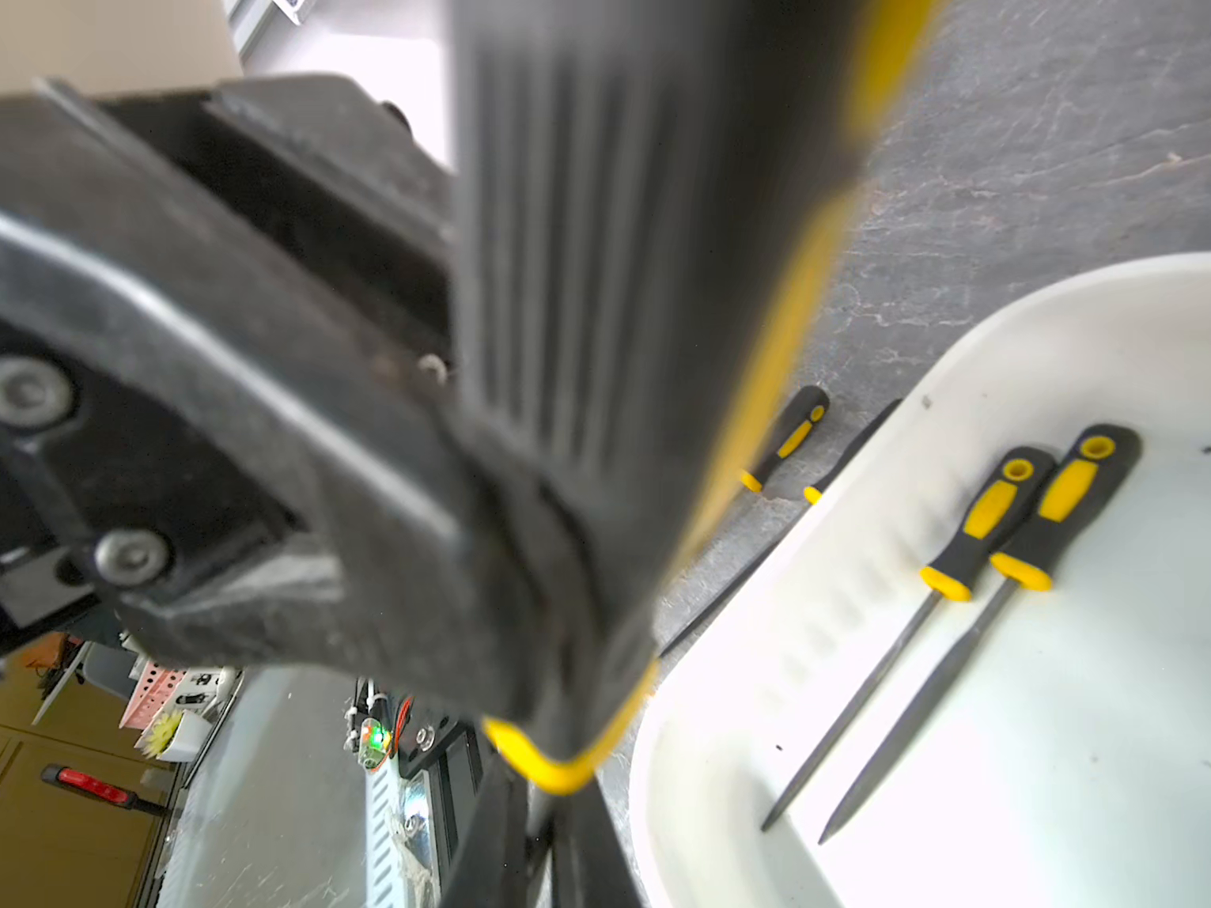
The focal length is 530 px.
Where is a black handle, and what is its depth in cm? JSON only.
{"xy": [807, 406], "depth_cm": 28.4}
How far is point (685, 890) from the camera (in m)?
0.173
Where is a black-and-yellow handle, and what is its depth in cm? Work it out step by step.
Position in the image: (1002, 505)
Edge pixels: (940, 592), (1040, 449)
Span in pixels = √((1040 - 940)² + (592 - 449)²) = 174 px
Real span ≈ 6.2 cm
Distance = focal length · real span / span in pixels = 530 · 6.2 / 174 = 18.9 cm
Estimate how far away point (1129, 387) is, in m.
0.185
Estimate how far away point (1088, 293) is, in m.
0.169
